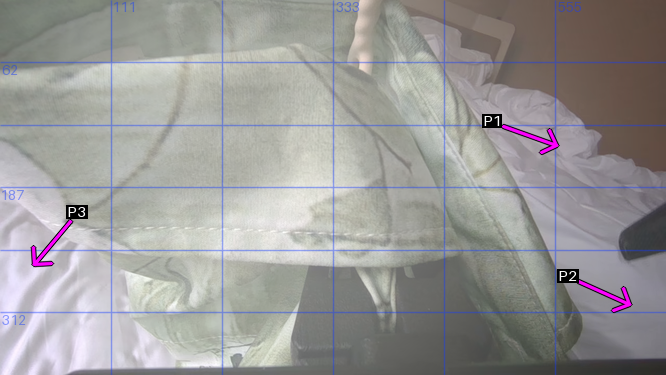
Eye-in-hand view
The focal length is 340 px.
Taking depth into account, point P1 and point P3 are 152.7 cm apart.
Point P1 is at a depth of 126.5 cm.
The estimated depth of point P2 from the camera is 80.3 cm.
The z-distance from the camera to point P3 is 44.6 cm.
